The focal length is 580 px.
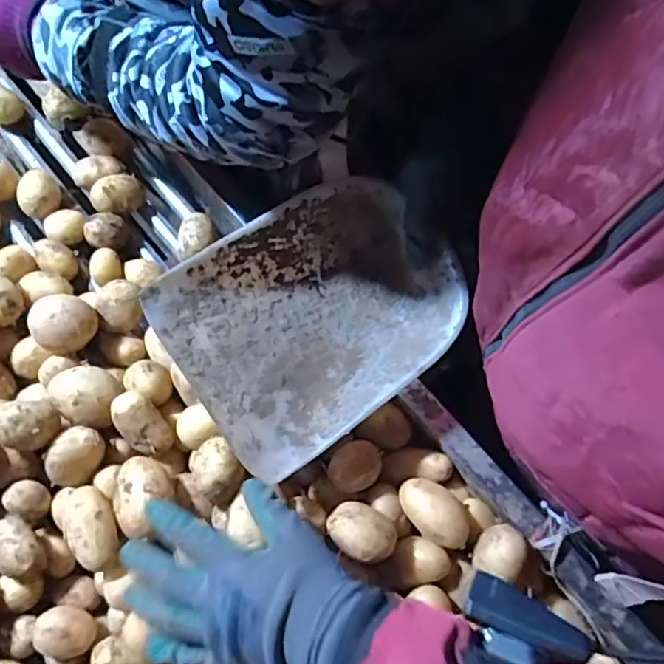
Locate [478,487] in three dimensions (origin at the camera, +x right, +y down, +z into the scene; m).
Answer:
(0.126, 0.134, 0.514)

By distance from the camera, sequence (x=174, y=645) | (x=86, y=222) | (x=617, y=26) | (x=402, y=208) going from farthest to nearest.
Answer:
1. (x=86, y=222)
2. (x=402, y=208)
3. (x=174, y=645)
4. (x=617, y=26)

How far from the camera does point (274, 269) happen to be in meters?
0.518

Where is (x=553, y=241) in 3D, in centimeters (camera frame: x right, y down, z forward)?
(11.6, -4.8, 30.9)

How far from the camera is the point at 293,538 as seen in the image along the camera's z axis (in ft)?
1.327

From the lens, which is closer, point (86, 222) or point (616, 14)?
point (616, 14)

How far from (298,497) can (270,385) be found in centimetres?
10.0

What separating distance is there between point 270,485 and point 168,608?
0.109 m

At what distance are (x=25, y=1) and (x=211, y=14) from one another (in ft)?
0.812

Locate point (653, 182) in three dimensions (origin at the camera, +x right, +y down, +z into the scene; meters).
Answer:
(0.120, -0.056, 0.223)

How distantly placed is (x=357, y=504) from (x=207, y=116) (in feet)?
1.040

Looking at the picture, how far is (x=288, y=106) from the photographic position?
36.8 cm

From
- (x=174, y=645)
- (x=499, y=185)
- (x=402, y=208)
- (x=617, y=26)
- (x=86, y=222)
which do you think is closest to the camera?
(x=617, y=26)

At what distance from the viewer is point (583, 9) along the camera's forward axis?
28.6cm

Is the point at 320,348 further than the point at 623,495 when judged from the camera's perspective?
Yes

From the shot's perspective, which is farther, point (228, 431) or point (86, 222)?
point (86, 222)

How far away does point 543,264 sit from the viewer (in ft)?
1.065

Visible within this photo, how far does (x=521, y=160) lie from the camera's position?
327 mm

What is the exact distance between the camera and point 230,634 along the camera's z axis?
37.5 cm

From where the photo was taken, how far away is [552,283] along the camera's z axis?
1.052 feet

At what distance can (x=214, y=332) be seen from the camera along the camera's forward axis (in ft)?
1.596

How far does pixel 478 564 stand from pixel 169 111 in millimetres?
425

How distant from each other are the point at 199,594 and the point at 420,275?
0.308 m
